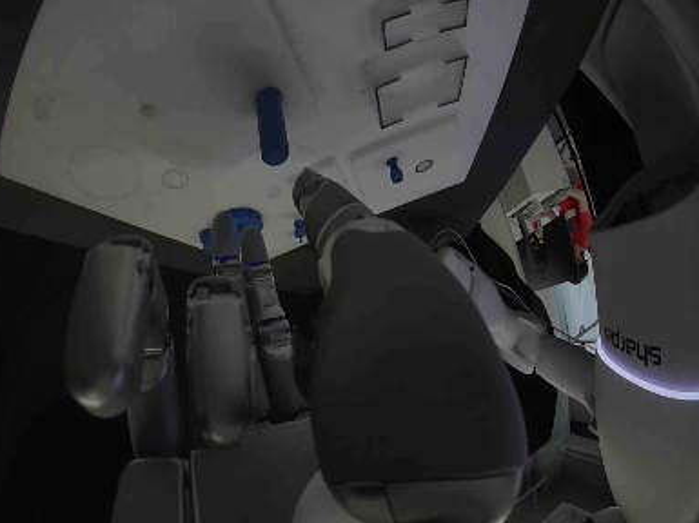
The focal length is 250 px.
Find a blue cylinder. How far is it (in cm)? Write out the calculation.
Pixel: (267, 102)
Opposite edges: (267, 88), (276, 163)
Apparent span = √((276 − 267)² + (163 − 88)²) = 76 px
True span ≈ 4.0 cm
Depth = focal length × true span / apparent span = 250 × 4.0 / 76 = 13.2 cm
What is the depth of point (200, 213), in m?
0.24
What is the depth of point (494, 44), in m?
0.12
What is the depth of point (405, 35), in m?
0.11
